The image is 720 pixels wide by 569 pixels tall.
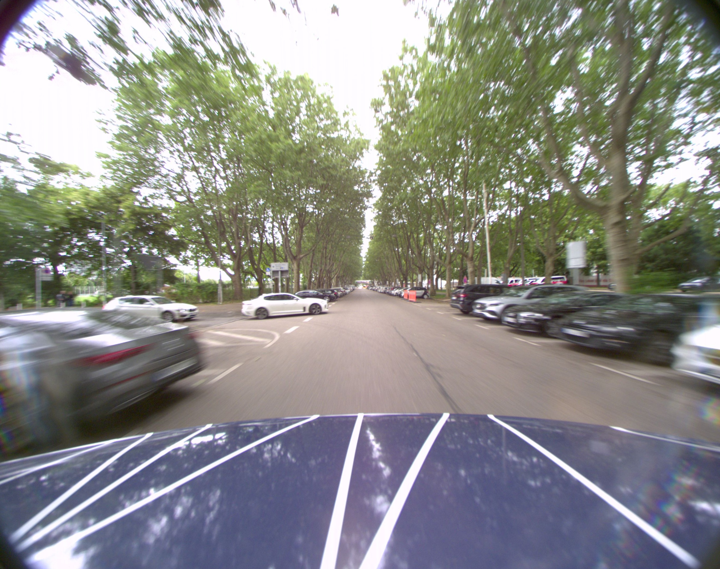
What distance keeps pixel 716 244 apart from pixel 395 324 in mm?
38818

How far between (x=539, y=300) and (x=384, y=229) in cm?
5252

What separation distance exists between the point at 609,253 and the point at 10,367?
15544 mm

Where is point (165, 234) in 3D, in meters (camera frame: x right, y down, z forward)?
(-18.41, -4.98, 23.81)

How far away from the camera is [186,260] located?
26564mm

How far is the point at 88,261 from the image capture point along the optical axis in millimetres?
25476

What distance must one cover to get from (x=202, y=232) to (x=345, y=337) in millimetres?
28486

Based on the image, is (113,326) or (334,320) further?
(334,320)

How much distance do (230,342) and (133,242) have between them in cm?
2134

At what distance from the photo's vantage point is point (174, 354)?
3.43 metres

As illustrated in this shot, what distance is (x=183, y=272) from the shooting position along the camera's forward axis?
134 feet

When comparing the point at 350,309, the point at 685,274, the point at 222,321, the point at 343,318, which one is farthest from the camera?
the point at 685,274

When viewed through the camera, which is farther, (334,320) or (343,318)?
(343,318)

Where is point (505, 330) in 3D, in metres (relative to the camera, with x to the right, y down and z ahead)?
(5.31, 1.59, 9.31)

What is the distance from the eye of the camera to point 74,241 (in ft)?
80.7

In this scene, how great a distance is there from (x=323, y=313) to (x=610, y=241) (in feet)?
46.6

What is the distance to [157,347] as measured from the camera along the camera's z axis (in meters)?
3.26

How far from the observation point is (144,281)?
24.5 metres

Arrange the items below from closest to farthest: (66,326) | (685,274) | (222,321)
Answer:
(66,326)
(222,321)
(685,274)

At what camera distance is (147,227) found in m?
23.7

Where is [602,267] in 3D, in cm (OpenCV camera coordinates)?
(3721, -305, 3907)

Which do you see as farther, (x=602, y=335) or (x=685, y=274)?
(x=685, y=274)

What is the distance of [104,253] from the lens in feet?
81.8
